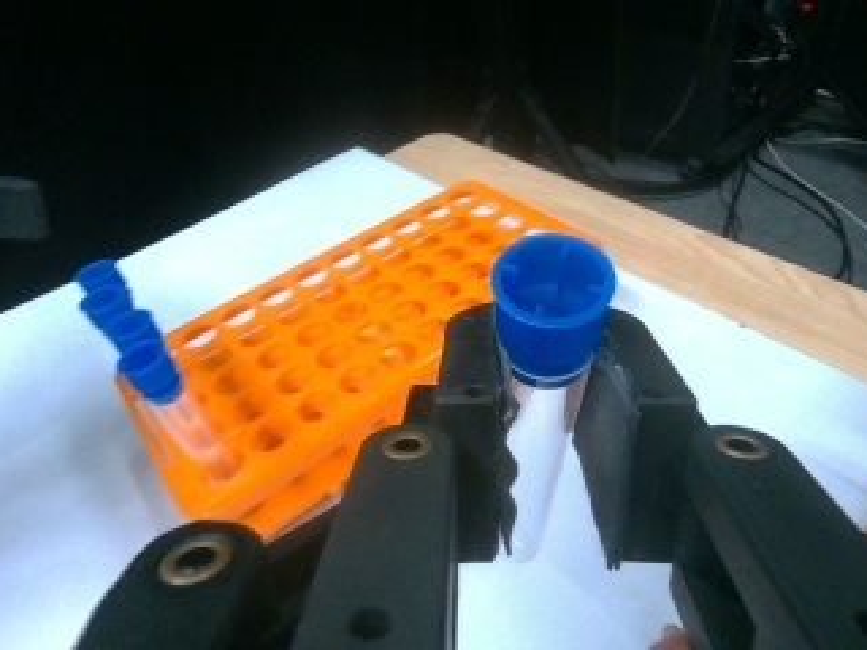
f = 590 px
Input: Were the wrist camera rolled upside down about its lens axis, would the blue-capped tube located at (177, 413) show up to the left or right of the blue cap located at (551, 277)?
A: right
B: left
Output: A: right
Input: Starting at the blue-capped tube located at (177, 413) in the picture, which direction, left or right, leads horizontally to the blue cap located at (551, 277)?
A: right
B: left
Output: A: right
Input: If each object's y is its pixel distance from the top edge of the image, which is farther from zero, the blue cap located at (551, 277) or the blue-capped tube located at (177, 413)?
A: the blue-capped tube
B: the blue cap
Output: A: the blue-capped tube
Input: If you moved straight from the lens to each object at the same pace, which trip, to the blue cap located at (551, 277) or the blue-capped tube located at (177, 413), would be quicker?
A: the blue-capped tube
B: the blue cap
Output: B: the blue cap
